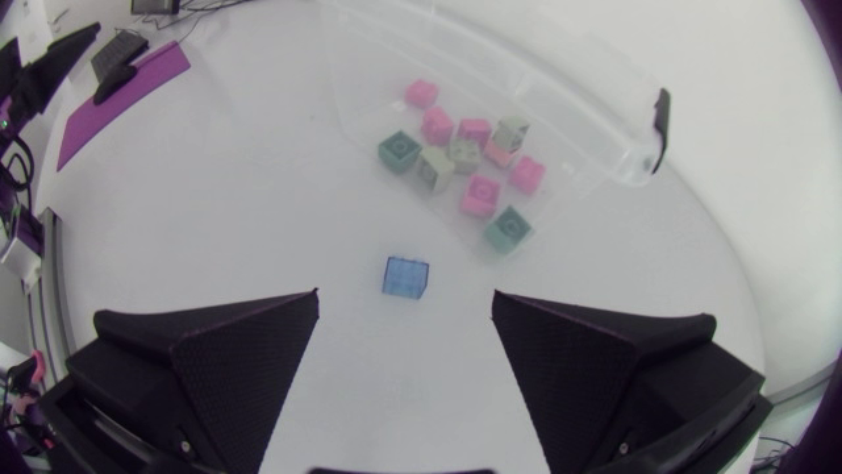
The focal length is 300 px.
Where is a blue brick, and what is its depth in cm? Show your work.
Position in the image: (404, 278)
Opposite edges: (386, 274), (427, 282)
Span in the image = sqrt((427 - 386)^2 + (282 - 274)^2) = 42 px
Physical span: about 3.1 cm
Depth = focal length * physical span / span in the image = 300 * 3.1 / 42 = 22.1 cm
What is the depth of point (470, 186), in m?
0.222
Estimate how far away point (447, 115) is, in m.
0.185
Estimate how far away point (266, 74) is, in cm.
38.0
